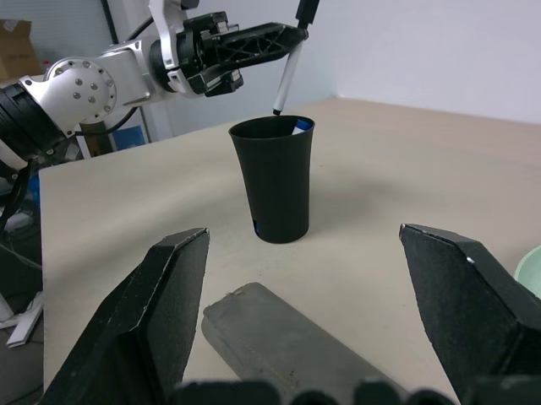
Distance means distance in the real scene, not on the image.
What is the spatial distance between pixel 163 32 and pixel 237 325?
0.238 m

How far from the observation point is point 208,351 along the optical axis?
232 mm

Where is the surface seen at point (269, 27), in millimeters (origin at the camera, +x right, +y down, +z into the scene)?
(1, -146, 274)

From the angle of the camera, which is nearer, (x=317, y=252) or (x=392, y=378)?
(x=392, y=378)

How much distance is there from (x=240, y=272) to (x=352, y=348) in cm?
11.9

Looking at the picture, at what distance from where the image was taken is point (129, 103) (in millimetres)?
323

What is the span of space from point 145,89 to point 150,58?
0.029m

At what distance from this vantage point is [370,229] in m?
0.340

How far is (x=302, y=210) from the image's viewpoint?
33.1 centimetres

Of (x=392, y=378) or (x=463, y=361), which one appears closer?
(x=463, y=361)

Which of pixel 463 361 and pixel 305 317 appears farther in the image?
pixel 305 317

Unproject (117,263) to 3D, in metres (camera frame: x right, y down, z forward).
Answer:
(-0.151, 0.061, 0.333)

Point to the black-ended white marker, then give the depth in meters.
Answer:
(290, 60), 0.289 meters

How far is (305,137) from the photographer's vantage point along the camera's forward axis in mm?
291

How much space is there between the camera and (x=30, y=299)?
1166 mm

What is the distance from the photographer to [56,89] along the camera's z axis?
28.0 cm

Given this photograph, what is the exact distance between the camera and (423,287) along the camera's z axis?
8.8 centimetres
